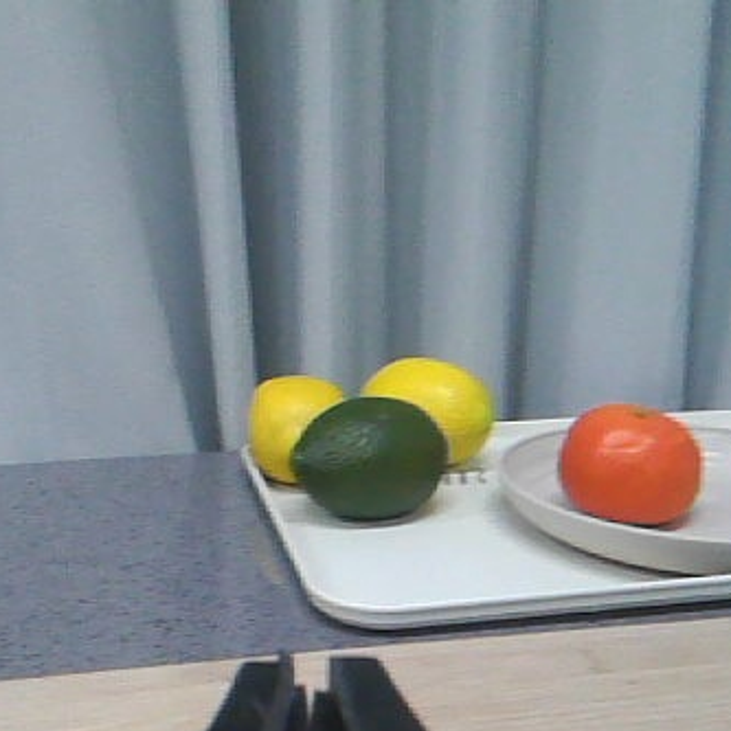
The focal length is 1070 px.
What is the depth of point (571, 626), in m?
0.461
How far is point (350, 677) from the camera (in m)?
0.115
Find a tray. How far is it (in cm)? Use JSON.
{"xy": [466, 560], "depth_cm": 52.4}
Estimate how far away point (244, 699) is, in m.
0.111
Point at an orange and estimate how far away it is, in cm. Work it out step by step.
Position in the image: (631, 459)
Opposite edges: (563, 450), (701, 477)
Span in pixels = √((701 − 563)² + (477 − 450)²) = 141 px
Physical span ≈ 6.8 cm
Distance from the camera = focal length × physical span / span in pixels = 1070 × 6.8 / 141 = 51.6 cm
